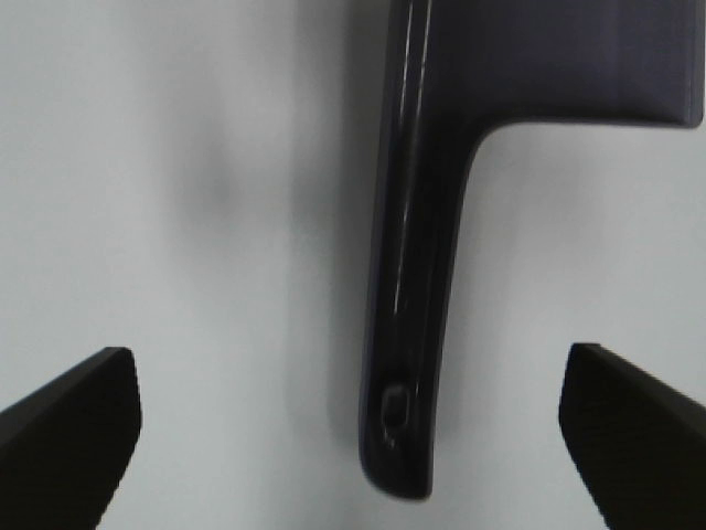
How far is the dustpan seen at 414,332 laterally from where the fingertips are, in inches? About 1.1in right.
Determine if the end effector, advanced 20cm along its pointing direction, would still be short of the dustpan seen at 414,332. no
